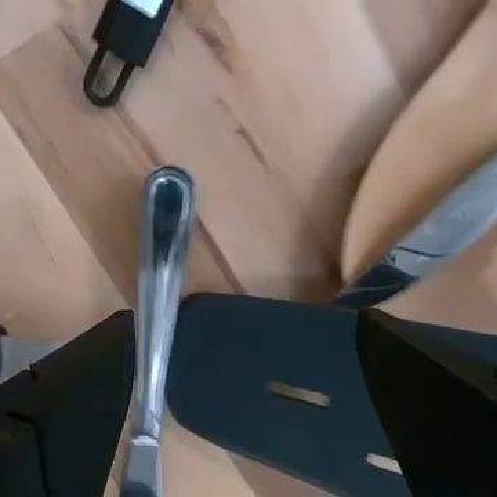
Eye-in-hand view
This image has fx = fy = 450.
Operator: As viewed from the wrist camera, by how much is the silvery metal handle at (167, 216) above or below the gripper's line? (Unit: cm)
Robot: up: 0.6 cm
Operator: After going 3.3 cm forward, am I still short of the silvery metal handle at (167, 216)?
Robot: yes
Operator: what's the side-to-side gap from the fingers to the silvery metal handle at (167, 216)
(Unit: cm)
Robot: left: 2.8 cm
